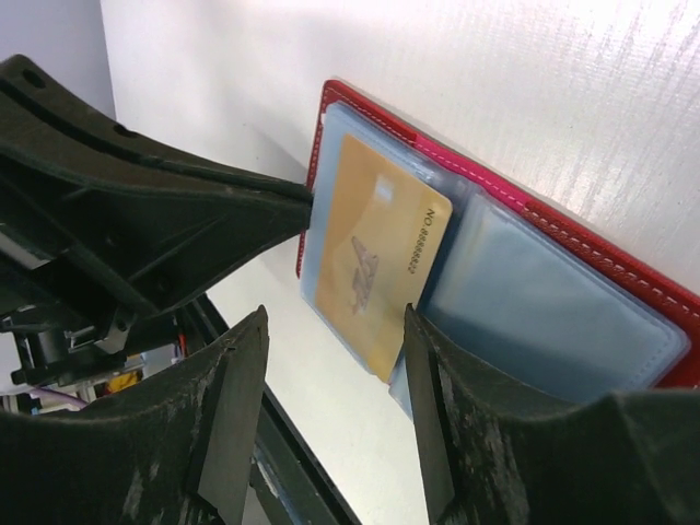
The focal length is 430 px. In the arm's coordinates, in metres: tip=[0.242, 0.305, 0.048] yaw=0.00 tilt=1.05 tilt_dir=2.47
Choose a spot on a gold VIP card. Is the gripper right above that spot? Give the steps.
Gold VIP card: at (387, 219)
Spot straight below the gripper: (384, 306)
Error right in the picture: about 0.003 m
Error up in the picture: about 0.033 m
Picture right, in the arm's axes = (cos(yaw), sin(yaw)) = (cos(0.00), sin(0.00)) = (1.000, 0.000)
Picture up, in the arm's axes = (-sin(yaw), cos(yaw)) = (0.000, 1.000)
Move = error right * picture right + error up * picture up = 0.003 * (1.000, 0.000) + 0.033 * (0.000, 1.000) = (0.003, 0.033) m
Goal = tip + move = (0.242, 0.305) + (0.003, 0.033) = (0.245, 0.338) m
Length of the move = sqrt(0.003^2 + 0.033^2) = 0.033 m
Lined up (within 0.02 m)? 0.033 >= 0.02, so no
